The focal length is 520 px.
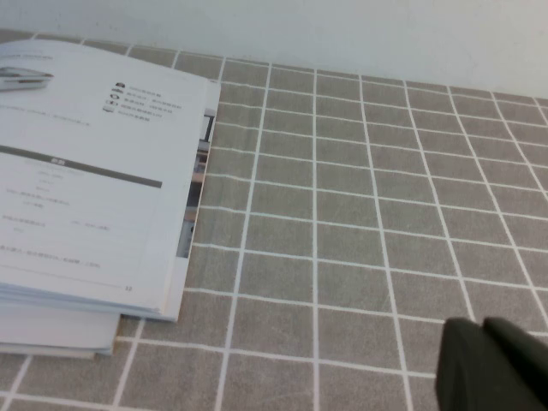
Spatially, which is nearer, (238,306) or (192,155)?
(238,306)

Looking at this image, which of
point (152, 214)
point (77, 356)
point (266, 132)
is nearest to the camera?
point (77, 356)

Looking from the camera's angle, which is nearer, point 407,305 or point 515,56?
point 407,305

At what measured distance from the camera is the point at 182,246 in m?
0.34

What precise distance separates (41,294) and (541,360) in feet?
0.84

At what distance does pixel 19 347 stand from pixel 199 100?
0.29 m

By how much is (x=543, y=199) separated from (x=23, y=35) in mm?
532

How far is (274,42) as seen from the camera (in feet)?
1.86

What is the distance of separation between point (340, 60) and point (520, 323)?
13.97 inches

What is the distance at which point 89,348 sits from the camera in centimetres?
27.4

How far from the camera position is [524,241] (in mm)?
401

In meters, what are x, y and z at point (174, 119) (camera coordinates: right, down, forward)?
(-0.084, -0.084, 0.447)

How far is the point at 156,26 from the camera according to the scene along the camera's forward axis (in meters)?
0.56

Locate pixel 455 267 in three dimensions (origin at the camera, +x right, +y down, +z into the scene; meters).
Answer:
(0.129, 0.036, 0.368)

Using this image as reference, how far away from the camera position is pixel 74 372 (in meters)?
0.27

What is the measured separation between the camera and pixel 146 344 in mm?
285

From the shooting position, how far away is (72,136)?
1.231ft

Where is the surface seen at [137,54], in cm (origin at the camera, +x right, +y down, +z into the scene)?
(-14.2, -17.1, 55.1)

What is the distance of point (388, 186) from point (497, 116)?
20.3 cm

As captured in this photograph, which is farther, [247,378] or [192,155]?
[192,155]

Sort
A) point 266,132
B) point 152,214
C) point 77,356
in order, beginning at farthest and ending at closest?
point 266,132
point 152,214
point 77,356

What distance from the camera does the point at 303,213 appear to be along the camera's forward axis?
391 mm

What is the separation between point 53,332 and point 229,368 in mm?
94
